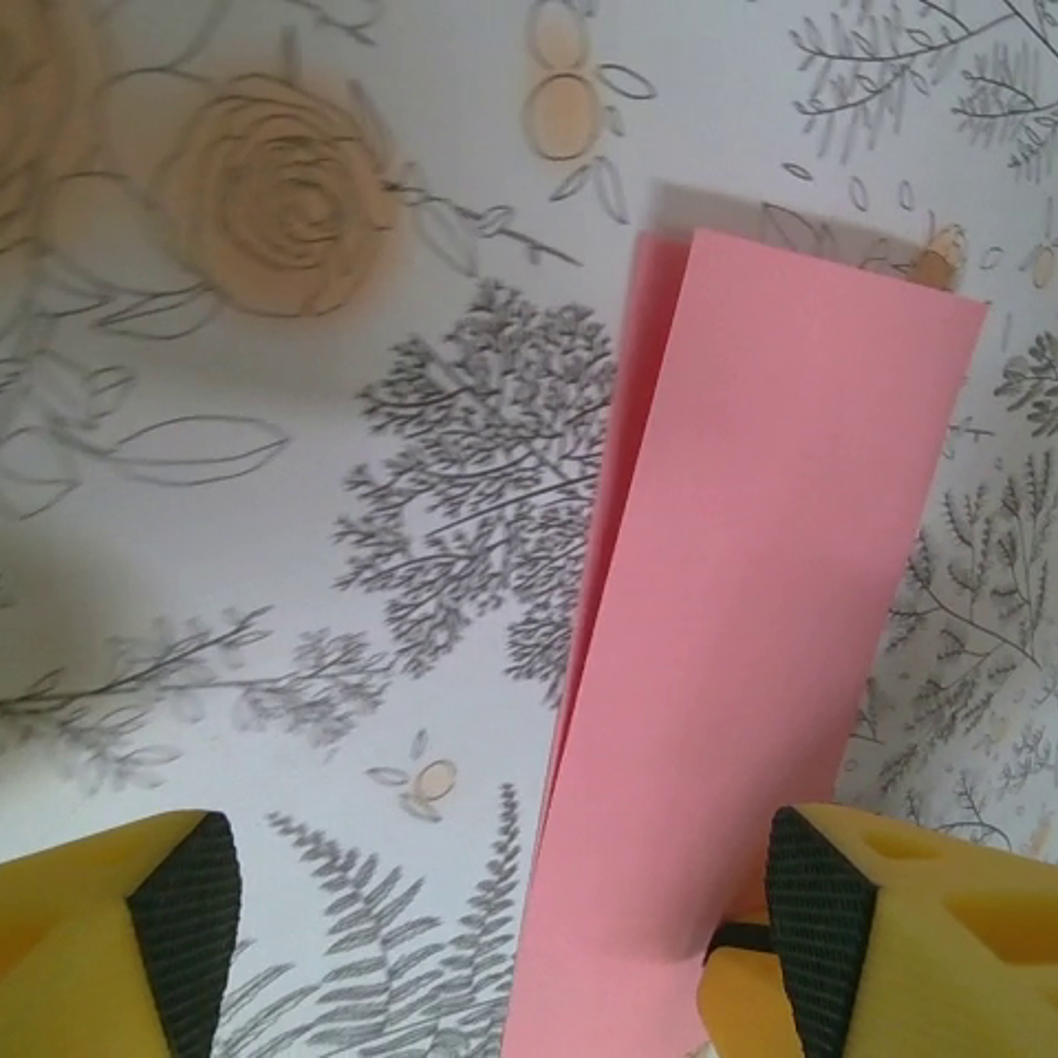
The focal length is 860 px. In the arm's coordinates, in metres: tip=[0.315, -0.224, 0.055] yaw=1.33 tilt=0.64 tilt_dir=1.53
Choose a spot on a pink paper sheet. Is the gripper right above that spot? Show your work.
Pink paper sheet: at (810, 373)
Going straight down, the gripper lands at: (336, 696)
Error right in the picture: about 0.098 m
Error up in the picture: about 0.036 m
Picture right, in the arm's axes = (cos(yaw), sin(yaw)) = (cos(1.33), sin(1.33)) = (0.238, 0.971)
Picture up, in the arm's axes = (-sin(yaw), cos(yaw)) = (-0.971, 0.238)
Move = error right * picture right + error up * picture up = 0.098 * (0.238, 0.971) + 0.036 * (-0.971, 0.238) = (-0.012, 0.104) m
Target = tip + move = (0.315, -0.224) + (-0.012, 0.104) = (0.303, -0.120) m
Length of the move = sqrt((-0.012)^2 + 0.104^2) = 0.105 m
Lined up (within 0.02 m)? 0.105 >= 0.02, so no
